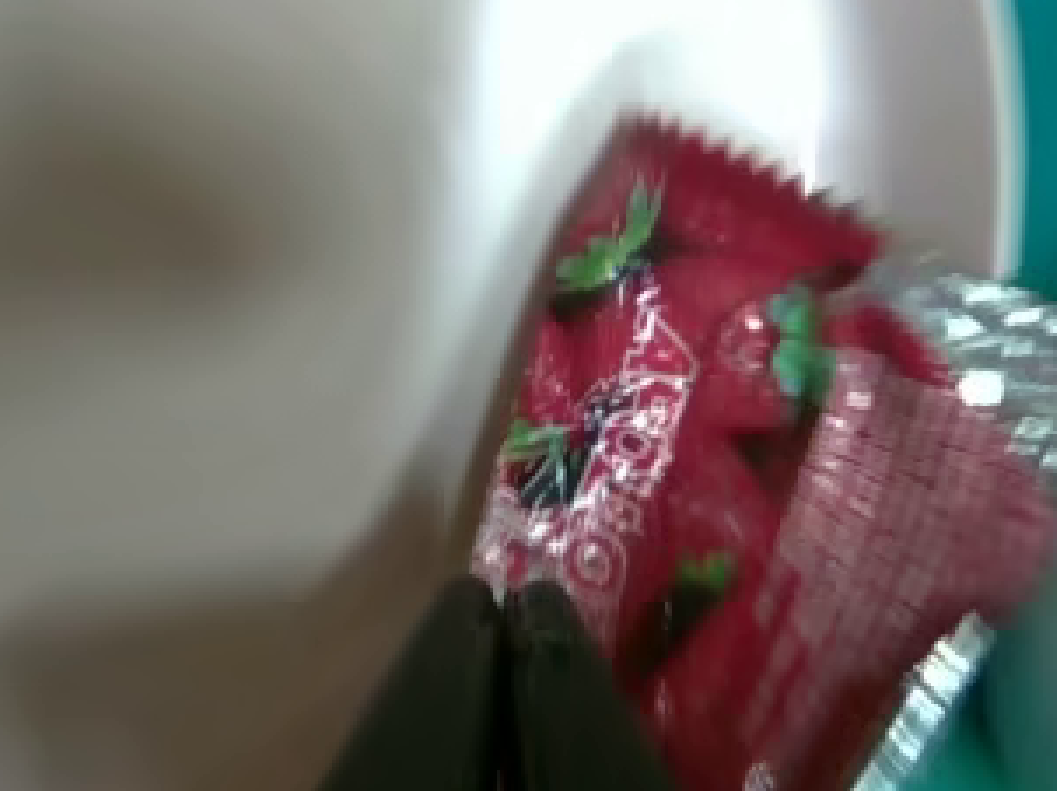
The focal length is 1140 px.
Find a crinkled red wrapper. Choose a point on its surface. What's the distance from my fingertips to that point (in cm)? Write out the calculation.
Where the fingertips would meet: at (491, 630), depth ≈ 9.5 cm
Crinkled red wrapper: at (775, 509), depth ≈ 11.4 cm
Forward = object depth − fingertip depth = 11.4 − 9.5 = 1.9 cm
Right of the fingertips ≈ 2.8 cm
Down from the fingertips ≈ -0.6 cm
Distance = √(forward² + right² + down²) = √(1.9² + 2.8² + (-0.6)²) = 3.4 cm
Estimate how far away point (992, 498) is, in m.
0.108
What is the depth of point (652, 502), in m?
0.118
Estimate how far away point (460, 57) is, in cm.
12.6
